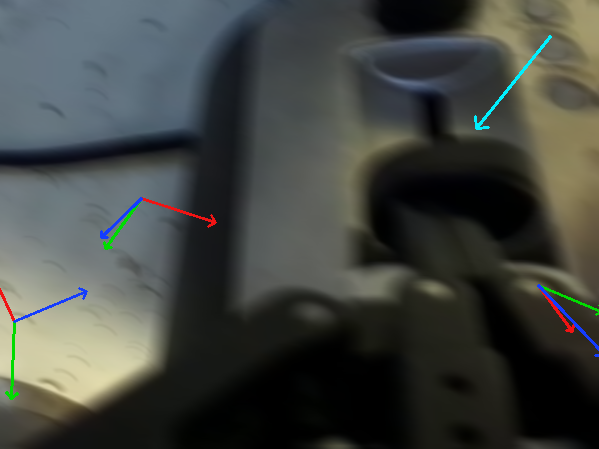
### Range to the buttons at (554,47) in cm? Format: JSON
{"value_cm": 23.0}

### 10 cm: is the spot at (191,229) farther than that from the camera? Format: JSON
{"value": true}

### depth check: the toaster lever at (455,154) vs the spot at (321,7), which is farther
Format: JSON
{"value": "spot at (321,7)"}

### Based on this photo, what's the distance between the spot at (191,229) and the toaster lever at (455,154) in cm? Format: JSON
{"value_cm": 7.2}

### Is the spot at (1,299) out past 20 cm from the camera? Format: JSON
{"value": true}

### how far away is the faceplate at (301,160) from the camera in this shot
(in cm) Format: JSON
{"value_cm": 20.9}

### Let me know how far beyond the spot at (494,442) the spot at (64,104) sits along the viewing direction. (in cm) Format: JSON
{"value_cm": 23.1}

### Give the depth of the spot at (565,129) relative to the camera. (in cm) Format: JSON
{"value_cm": 20.6}

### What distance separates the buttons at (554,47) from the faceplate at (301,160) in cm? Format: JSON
{"value_cm": 7.8}

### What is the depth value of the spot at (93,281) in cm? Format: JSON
{"value_cm": 38.9}

